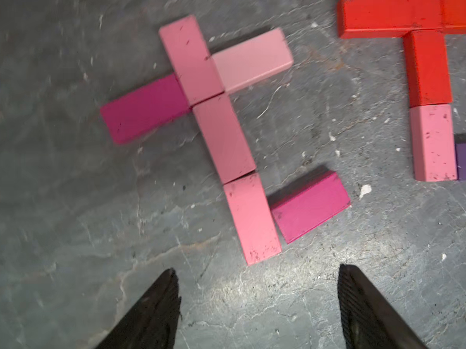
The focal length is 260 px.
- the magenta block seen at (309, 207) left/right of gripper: right
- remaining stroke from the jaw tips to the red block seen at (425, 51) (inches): 6.6
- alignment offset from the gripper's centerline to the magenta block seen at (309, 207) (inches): 1.5 right and 1.9 down
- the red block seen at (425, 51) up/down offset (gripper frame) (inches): 2.1 up
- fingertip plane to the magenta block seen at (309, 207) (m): 0.097
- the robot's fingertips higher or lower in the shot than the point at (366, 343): higher
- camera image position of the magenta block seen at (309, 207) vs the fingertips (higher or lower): higher
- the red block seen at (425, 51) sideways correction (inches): 5.5 right
